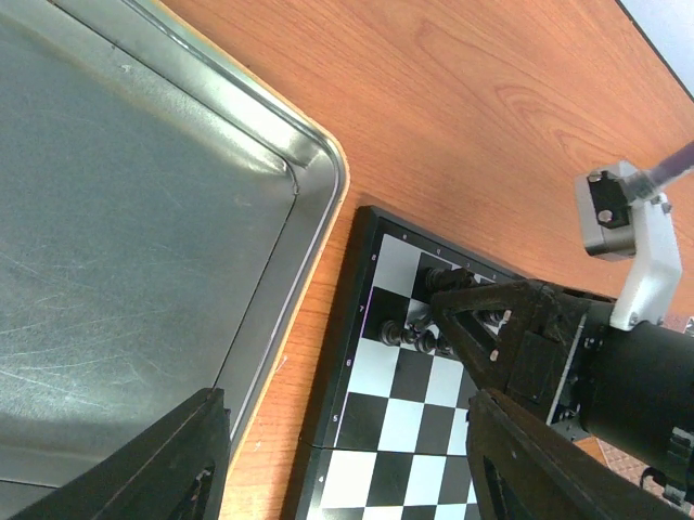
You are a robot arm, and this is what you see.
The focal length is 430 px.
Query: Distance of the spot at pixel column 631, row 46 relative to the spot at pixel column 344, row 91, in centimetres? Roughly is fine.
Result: About 44 centimetres.
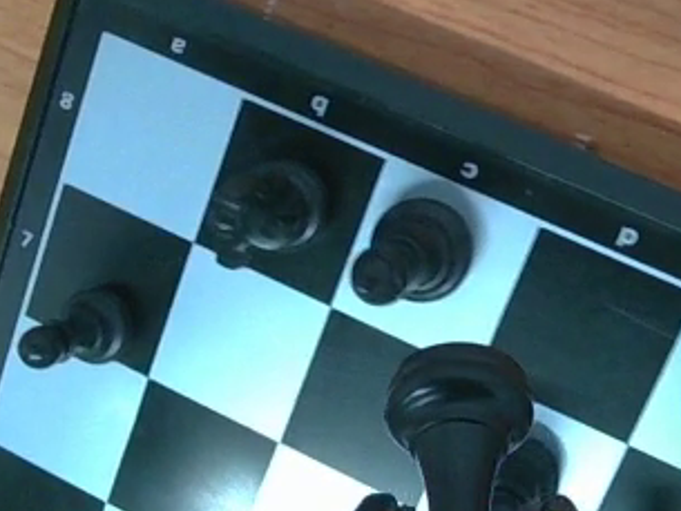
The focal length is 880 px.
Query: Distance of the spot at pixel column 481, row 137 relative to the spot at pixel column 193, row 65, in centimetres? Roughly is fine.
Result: About 6 centimetres.
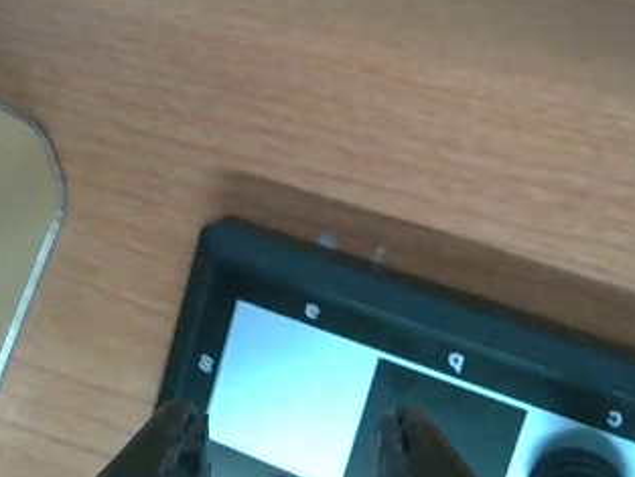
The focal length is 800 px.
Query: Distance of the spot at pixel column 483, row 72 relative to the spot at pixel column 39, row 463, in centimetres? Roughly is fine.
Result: About 15 centimetres.
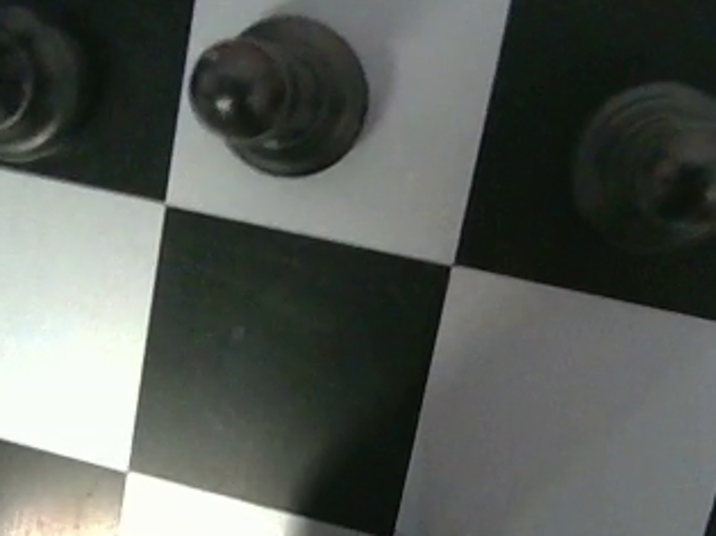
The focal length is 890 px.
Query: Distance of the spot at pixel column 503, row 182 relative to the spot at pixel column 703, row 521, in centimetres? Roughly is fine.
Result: About 4 centimetres.
